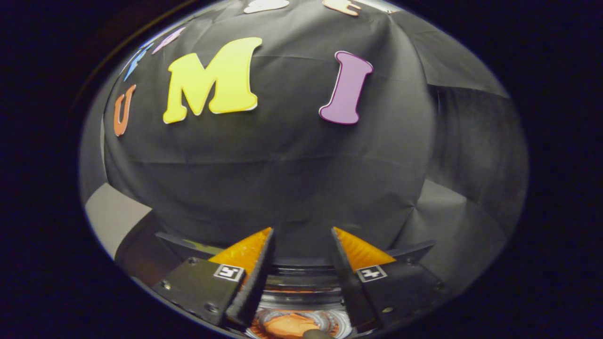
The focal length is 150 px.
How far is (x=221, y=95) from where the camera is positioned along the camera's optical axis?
12.57 inches

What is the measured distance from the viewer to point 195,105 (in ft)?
1.035

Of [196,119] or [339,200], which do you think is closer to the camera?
[196,119]

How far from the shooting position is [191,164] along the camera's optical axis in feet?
1.349

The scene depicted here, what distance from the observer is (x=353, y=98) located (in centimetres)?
38.7

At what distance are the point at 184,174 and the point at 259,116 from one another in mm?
370

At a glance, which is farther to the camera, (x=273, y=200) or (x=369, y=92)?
(x=273, y=200)

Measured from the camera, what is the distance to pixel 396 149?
1.487ft

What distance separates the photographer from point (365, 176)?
1.637 feet

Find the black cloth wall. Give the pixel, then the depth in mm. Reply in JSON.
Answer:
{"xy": [292, 169], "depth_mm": 476}

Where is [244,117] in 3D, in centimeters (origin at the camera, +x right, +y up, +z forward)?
(-17.2, 17.1, 37.4)

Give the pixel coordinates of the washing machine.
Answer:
[301,278]

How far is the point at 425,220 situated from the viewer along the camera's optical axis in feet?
1.452

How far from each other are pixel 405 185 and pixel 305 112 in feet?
1.541

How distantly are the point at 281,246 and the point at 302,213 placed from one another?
280mm

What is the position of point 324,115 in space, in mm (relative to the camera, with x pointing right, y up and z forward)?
(53, 183, 405)

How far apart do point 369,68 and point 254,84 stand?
0.356 m

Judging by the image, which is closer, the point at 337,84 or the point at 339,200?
the point at 337,84

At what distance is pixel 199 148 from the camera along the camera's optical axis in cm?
39.2
